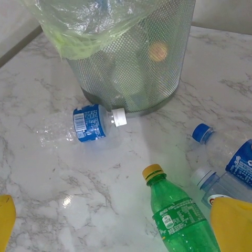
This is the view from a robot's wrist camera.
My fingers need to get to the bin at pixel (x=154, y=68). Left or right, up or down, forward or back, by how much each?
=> 2.4 in to the right; 0.9 in up; 10.2 in forward
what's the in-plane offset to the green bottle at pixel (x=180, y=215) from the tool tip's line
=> 3.1 in to the right; 4.8 in down
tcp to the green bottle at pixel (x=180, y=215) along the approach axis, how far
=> 4.2 in
